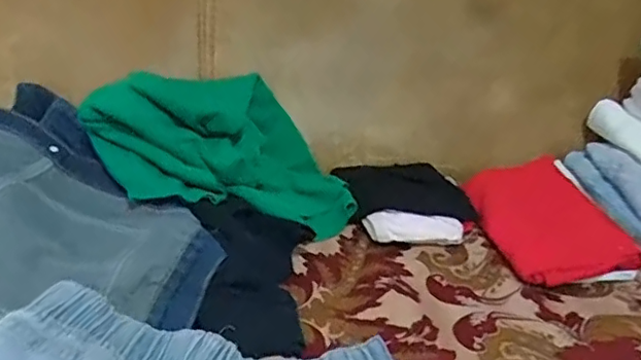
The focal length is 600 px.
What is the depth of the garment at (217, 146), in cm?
71.5
